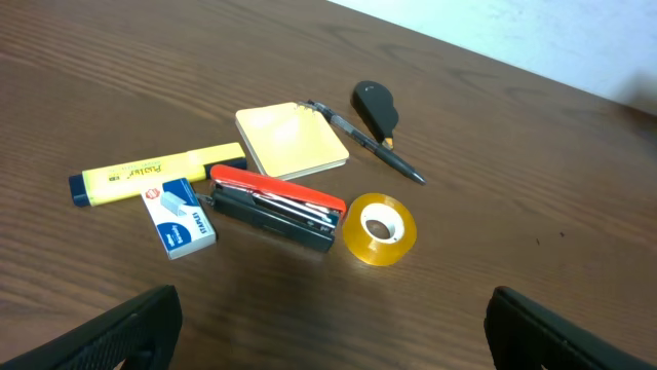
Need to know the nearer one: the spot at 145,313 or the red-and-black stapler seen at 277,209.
The spot at 145,313
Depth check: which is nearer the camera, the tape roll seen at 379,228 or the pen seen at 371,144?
The tape roll
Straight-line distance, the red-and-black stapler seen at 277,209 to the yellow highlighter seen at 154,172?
Roughly 91 millimeters
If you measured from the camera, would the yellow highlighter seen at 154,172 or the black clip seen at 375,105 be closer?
The yellow highlighter
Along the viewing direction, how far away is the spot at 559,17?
Roughly 524 millimeters
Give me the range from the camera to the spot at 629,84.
Roughly 585 millimeters
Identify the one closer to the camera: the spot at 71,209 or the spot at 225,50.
The spot at 71,209
